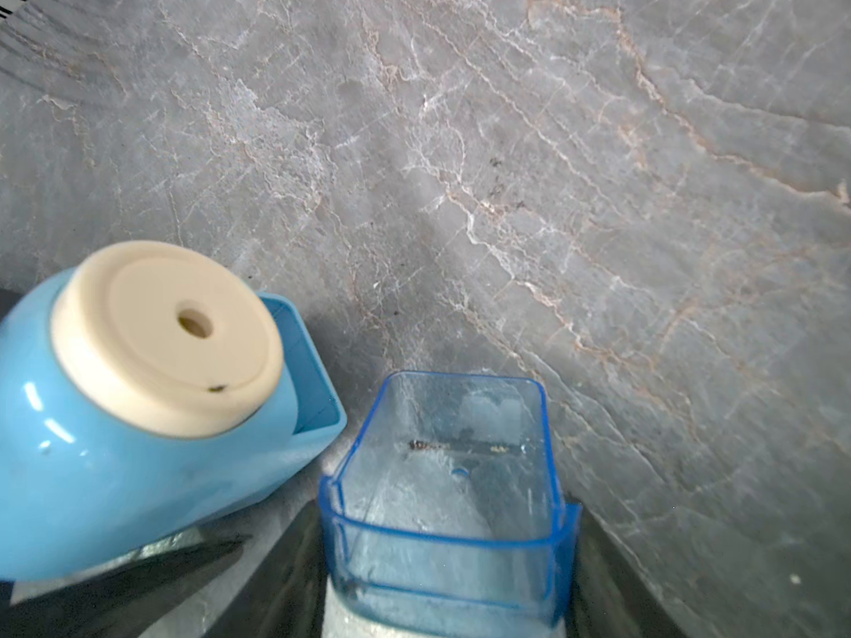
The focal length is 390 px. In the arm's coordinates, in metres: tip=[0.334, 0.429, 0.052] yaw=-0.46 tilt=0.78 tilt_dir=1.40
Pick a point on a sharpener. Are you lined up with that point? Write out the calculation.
Sharpener: pixel (97, 433)
Going straight down, the gripper lands at: (476, 490)
Gap right in the picture ~ -0.054 m
Gap up in the picture ~ 0.019 m
Picture right, in the arm's axes = (cos(yaw), sin(yaw)) = (cos(-0.46), sin(-0.46)) = (0.896, -0.444)
Picture up, in the arm's axes = (-sin(yaw), cos(yaw)) = (0.444, 0.896)
Move = gap right * picture right + gap up * picture up = -0.054 * (0.896, -0.444) + 0.019 * (0.444, 0.896) = (-0.040, 0.041) m
New position = tip + move = (0.334, 0.429) + (-0.040, 0.041) = (0.294, 0.470) m
Distance to move = sqrt((-0.040)**2 + 0.041**2) = 0.057 m
Lined up (within 0.02 m)? 0.057 >= 0.02, so no
